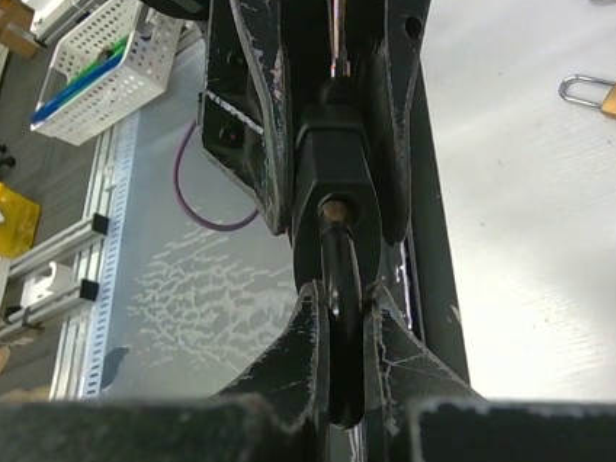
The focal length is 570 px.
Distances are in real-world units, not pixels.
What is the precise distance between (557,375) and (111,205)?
72.4 cm

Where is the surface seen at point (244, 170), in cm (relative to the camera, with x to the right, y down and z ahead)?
(-2.4, -2.3, 21.9)

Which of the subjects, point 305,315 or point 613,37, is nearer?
point 305,315

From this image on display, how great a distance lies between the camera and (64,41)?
1.10m

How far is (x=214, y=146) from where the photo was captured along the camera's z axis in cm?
23.0

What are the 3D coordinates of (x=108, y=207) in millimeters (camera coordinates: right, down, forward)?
(-310, -37, 913)

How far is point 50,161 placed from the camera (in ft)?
11.05

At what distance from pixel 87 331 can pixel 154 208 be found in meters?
0.20

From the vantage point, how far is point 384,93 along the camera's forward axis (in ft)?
0.64

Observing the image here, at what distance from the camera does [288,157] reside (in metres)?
0.17

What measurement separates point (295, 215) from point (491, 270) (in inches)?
12.93

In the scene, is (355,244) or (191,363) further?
(191,363)

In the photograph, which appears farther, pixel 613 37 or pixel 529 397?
pixel 613 37

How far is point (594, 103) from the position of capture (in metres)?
0.44

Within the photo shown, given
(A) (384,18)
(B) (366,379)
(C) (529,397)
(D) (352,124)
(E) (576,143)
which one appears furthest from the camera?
(E) (576,143)

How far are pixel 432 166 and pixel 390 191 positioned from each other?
1.190 feet

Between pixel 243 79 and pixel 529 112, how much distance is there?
13.51 inches

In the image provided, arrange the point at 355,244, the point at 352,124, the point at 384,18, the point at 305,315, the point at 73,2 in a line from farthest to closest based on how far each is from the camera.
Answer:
the point at 73,2
the point at 384,18
the point at 352,124
the point at 355,244
the point at 305,315

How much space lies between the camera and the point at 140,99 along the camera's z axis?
0.94 metres

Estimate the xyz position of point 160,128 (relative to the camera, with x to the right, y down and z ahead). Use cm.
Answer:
(-22.6, -15.8, 89.7)

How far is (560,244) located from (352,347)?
37.2 cm

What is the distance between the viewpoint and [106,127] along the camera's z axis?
1.02 m

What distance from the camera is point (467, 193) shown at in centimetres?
49.5
